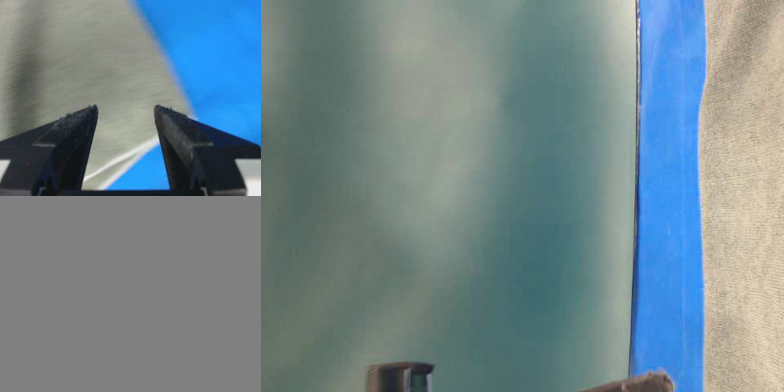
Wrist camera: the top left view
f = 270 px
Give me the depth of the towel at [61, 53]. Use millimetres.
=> ~242 millimetres.
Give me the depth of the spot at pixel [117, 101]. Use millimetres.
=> ~251 millimetres.
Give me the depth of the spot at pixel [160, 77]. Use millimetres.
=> ~256 millimetres.
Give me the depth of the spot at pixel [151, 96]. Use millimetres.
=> ~255 millimetres.
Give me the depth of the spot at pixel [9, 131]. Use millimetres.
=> ~239 millimetres.
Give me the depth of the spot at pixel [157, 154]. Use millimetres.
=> ~260 millimetres.
